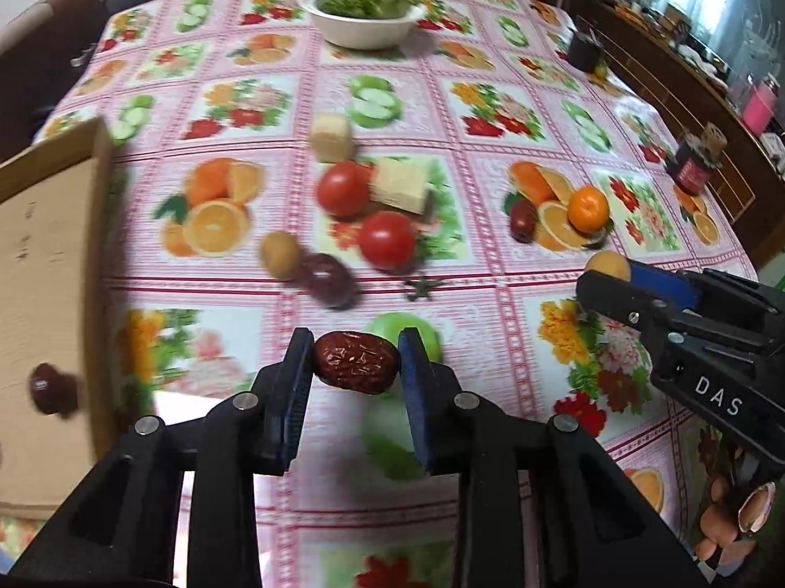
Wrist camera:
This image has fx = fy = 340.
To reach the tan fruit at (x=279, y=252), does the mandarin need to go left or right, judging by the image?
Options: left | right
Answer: left
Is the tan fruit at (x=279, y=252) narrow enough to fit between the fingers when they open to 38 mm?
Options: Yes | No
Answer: Yes
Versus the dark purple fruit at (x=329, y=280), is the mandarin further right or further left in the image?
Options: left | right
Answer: right
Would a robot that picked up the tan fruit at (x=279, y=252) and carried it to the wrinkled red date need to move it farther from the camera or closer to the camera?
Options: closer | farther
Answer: closer
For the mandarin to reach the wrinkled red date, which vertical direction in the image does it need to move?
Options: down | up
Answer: down
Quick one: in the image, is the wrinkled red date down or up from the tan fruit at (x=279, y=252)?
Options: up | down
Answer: down
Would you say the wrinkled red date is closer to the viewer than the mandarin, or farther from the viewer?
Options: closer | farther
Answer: closer
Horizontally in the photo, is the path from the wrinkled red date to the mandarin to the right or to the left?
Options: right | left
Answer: right
